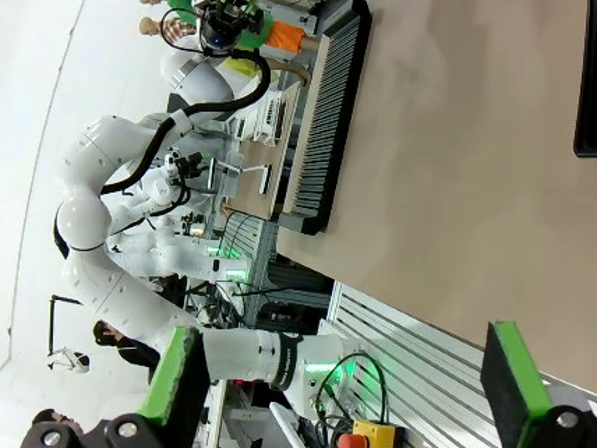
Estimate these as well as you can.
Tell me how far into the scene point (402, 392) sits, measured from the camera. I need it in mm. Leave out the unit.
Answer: 853
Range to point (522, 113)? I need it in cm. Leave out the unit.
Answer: 47.7
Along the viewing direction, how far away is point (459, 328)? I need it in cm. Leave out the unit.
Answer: 51.7
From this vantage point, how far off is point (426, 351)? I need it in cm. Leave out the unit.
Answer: 81.8
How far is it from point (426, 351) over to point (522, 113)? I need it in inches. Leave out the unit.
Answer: 18.7
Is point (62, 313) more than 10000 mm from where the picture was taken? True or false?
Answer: false
